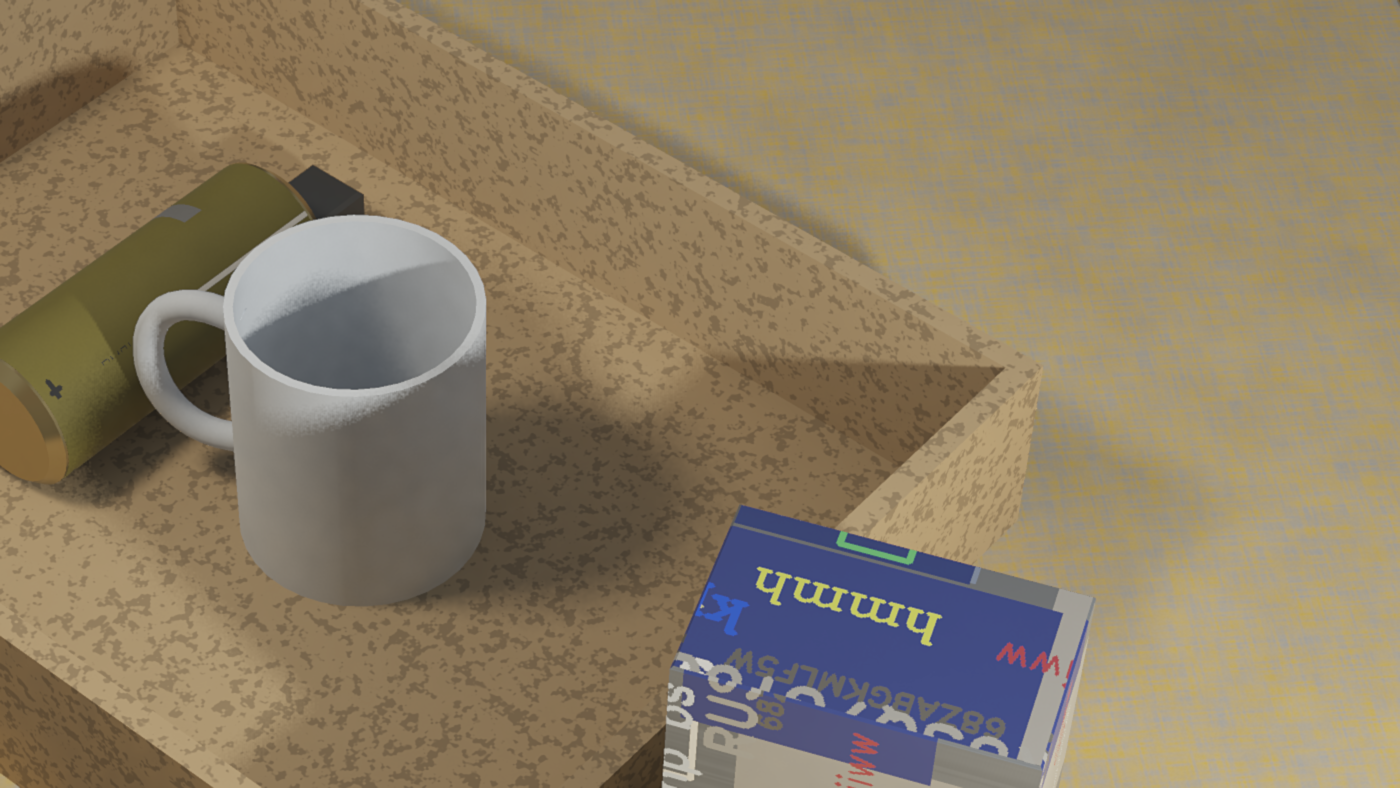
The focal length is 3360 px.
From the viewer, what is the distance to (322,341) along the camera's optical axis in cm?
112.9

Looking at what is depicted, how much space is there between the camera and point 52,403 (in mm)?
1105

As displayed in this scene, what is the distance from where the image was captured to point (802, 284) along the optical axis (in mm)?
1142

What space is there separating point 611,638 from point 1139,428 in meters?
0.213

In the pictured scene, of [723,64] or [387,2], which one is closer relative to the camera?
[387,2]

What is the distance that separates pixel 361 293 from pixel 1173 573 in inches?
11.41

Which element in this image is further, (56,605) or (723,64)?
(723,64)

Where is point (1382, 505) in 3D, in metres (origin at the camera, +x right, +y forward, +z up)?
(0.237, 1.166, -0.039)

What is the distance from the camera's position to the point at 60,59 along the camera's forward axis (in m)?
1.252

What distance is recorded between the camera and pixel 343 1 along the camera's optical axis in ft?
4.008

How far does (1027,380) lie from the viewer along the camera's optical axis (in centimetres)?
109.5

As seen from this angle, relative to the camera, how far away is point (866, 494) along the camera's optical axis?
1.154 meters

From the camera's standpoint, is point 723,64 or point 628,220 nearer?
point 628,220

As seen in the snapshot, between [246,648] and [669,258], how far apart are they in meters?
0.209

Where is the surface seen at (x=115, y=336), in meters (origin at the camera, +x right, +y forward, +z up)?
(-0.195, 1.123, 0.019)

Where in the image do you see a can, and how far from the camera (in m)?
(99,311), 1.125 m

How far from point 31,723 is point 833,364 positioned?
0.998 feet

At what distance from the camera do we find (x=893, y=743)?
0.874 m
